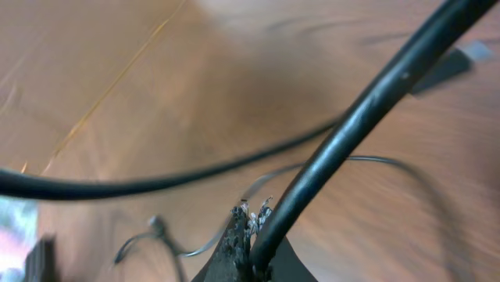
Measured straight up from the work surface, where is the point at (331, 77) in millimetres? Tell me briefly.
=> The point at (331, 77) is 0 mm above the work surface.
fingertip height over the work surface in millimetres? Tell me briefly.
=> The tool tip's height over the work surface is 185 mm.
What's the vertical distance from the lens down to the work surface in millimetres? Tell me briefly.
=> The lens's height over the work surface is 268 mm.
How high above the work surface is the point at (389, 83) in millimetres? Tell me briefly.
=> Measured up from the work surface, the point at (389, 83) is at 221 mm.
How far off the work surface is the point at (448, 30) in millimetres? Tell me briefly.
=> Measured up from the work surface, the point at (448, 30) is at 224 mm.
